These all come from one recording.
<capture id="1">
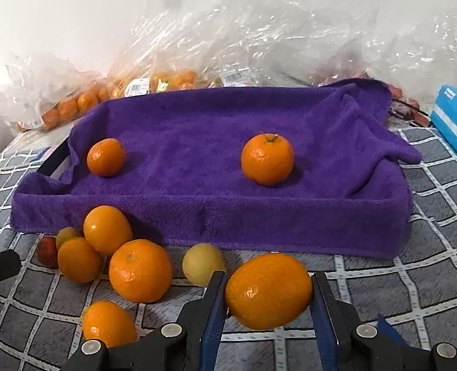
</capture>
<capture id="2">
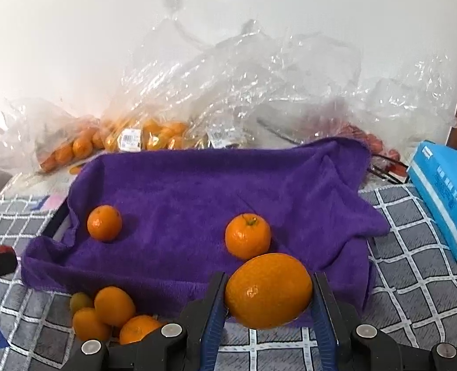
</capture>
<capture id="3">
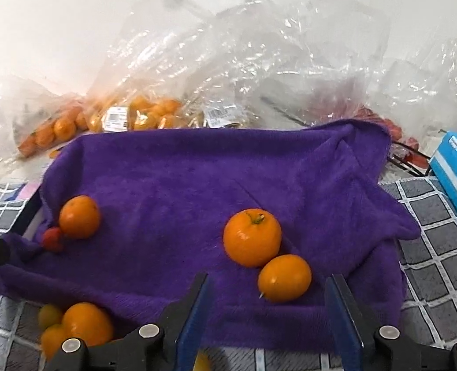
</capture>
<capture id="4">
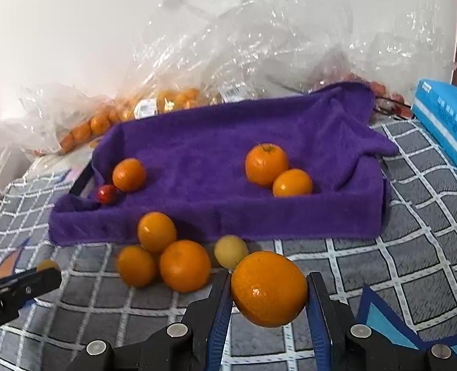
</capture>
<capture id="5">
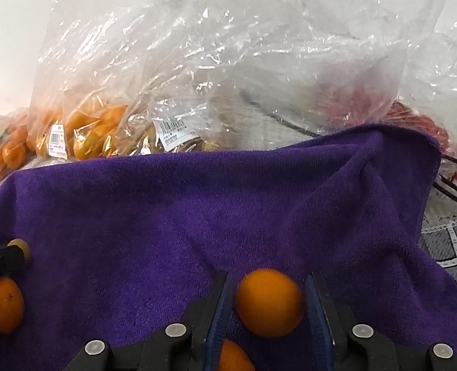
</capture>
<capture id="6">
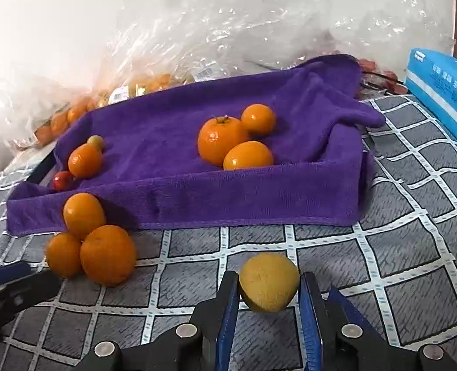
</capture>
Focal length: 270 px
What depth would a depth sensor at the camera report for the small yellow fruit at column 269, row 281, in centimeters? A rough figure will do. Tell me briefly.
Measured from the camera, the small yellow fruit at column 269, row 281 is 10 centimeters away.
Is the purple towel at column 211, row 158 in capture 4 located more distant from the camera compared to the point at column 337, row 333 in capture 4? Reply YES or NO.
YES
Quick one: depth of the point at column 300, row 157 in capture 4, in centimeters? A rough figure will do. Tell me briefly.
The point at column 300, row 157 in capture 4 is at a depth of 29 centimeters.
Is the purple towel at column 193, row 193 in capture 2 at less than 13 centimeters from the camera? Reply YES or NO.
NO
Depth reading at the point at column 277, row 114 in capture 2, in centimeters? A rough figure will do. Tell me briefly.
The depth of the point at column 277, row 114 in capture 2 is 35 centimeters.
